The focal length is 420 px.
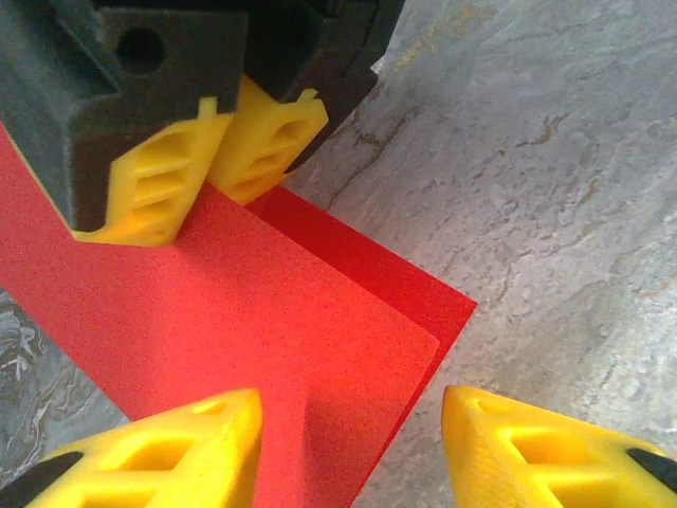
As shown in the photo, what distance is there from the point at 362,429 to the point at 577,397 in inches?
2.29

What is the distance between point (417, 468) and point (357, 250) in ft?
0.212

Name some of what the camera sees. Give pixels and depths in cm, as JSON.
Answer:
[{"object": "sheet", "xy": [212, 328], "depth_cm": 10.7}]

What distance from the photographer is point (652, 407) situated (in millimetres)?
101

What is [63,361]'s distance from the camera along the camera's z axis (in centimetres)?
16.1

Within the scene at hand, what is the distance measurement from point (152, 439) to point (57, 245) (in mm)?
98

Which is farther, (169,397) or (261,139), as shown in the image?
(169,397)

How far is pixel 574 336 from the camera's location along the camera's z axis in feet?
0.358

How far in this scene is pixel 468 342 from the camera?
0.117 metres

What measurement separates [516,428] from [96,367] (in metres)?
0.129

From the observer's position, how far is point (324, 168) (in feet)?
0.460

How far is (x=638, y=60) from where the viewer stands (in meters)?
0.116

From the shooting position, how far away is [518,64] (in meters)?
0.126

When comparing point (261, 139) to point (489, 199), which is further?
point (489, 199)

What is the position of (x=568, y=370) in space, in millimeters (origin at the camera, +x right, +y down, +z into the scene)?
(59, 31, 108)

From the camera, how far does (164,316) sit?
0.385ft

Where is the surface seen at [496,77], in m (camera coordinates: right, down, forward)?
(0.047, -0.055, 0.127)

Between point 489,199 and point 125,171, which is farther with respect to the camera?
point 489,199
